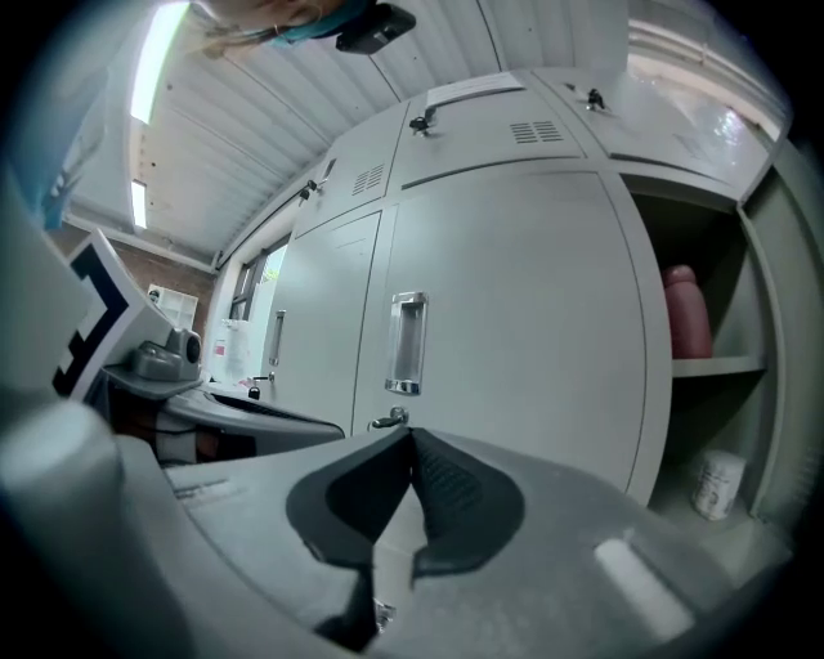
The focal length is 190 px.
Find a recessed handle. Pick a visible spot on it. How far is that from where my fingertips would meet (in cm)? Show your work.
Where the fingertips would meet: at (401, 422), depth ≈ 10.7 cm
Recessed handle: at (406, 341), depth ≈ 20.4 cm
Forward = object depth - fingertip depth = 20.4 - 10.7 = 9.7 cm
Right of the fingertips ≈ -0.1 cm
Down from the fingertips ≈ -4.2 cm
Straight-line distance = √(forward² + right² + down²) = √(9.7² + (-0.1)² + (-4.2)²) = 10.6 cm
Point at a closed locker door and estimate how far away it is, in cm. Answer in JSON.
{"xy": [515, 309], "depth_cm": 16.2}
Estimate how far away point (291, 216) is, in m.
1.796
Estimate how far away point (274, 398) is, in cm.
30.9
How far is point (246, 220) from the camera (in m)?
2.091
